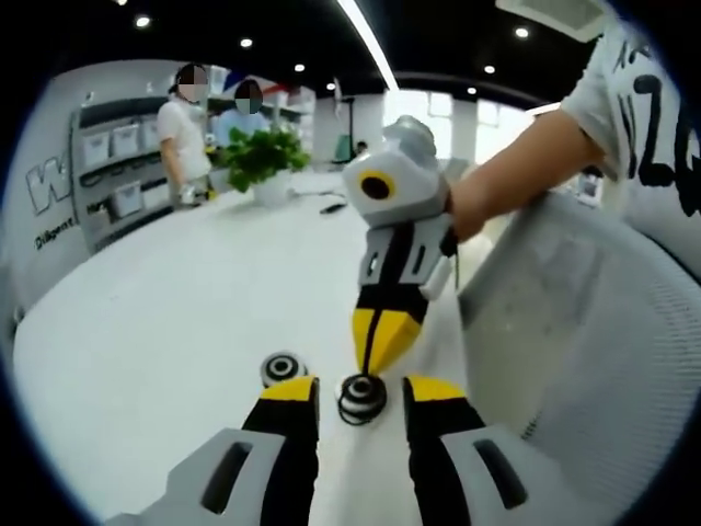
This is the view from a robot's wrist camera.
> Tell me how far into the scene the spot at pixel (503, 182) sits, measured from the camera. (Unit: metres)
0.215
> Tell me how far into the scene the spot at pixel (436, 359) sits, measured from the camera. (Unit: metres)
0.218
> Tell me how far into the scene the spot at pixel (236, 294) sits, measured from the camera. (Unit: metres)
0.313
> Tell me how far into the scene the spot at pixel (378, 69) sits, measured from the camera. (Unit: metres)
3.329
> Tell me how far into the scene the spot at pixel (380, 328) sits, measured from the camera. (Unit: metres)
0.156
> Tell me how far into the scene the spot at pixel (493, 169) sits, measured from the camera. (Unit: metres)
0.219
